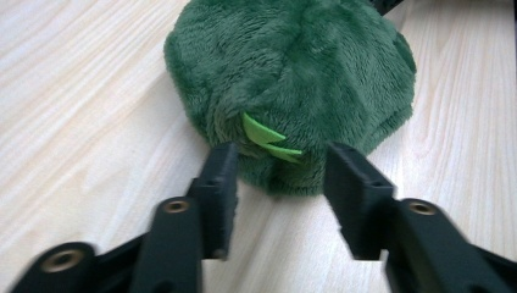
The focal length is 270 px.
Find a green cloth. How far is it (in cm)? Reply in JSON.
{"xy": [295, 70], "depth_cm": 12.7}
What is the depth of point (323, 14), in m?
0.138
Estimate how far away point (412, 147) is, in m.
0.184
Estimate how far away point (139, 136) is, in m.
0.170
